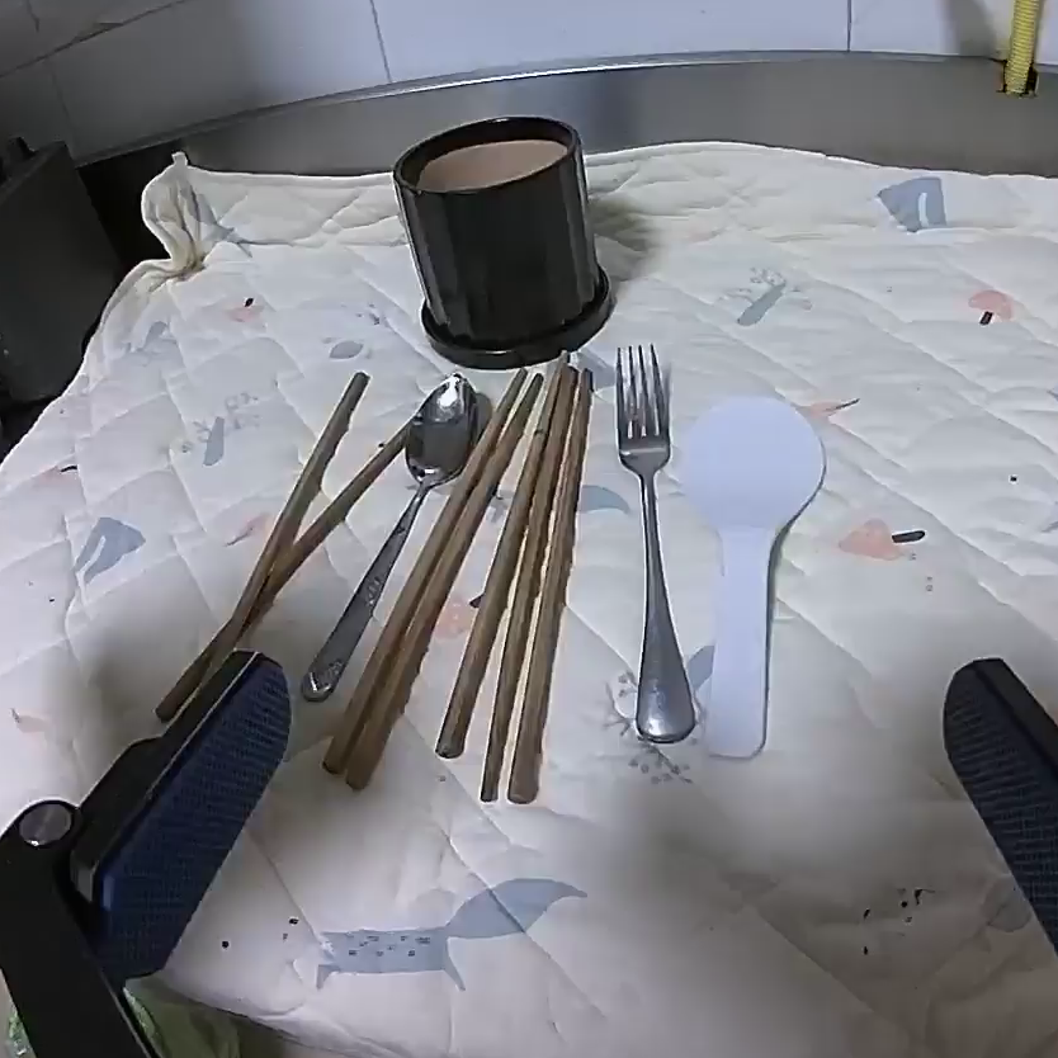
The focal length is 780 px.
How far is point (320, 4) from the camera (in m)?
0.48
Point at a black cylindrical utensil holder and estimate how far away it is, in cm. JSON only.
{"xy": [491, 194], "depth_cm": 36.9}
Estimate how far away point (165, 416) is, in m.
0.44
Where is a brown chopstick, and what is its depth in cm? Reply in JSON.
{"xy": [527, 761], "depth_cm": 26.0}
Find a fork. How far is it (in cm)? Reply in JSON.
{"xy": [667, 716], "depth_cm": 27.0}
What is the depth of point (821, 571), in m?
0.31
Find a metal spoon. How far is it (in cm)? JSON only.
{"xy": [449, 417], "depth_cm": 38.1}
